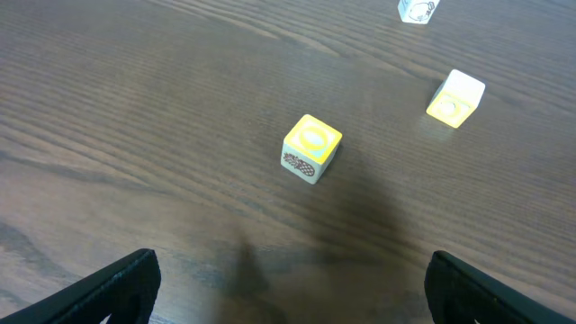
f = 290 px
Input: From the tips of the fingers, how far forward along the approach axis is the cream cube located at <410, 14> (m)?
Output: Roughly 0.285 metres ahead of the tips.
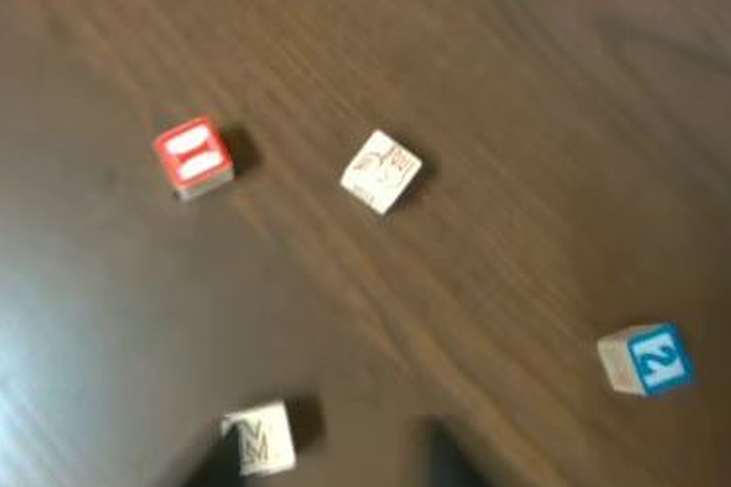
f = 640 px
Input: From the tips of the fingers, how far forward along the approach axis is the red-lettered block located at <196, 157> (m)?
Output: Roughly 0.239 metres ahead of the tips.
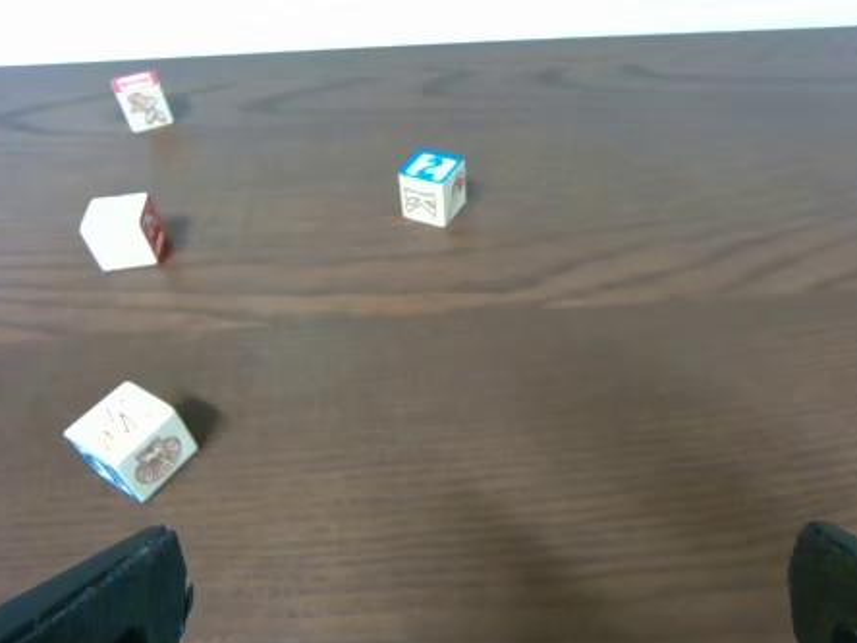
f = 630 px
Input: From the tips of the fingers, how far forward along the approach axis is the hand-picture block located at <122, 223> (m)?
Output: Roughly 0.253 metres ahead of the tips.
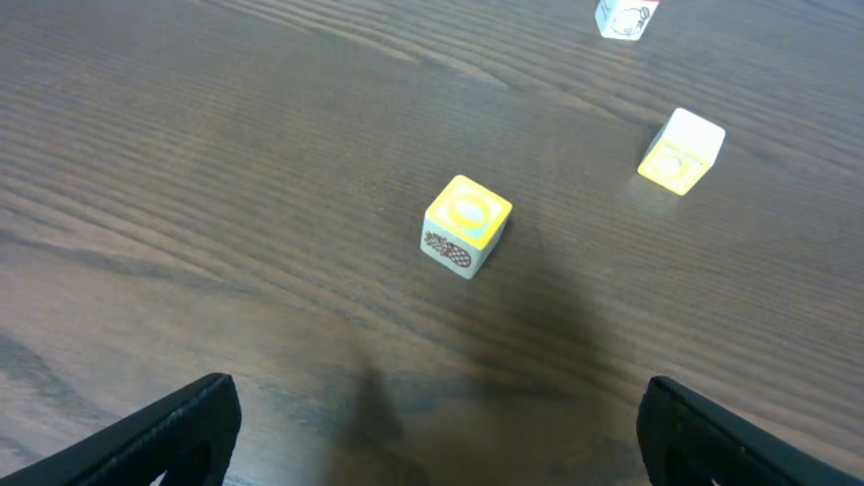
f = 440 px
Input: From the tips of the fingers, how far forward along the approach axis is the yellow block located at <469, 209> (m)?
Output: Roughly 0.109 metres ahead of the tips.
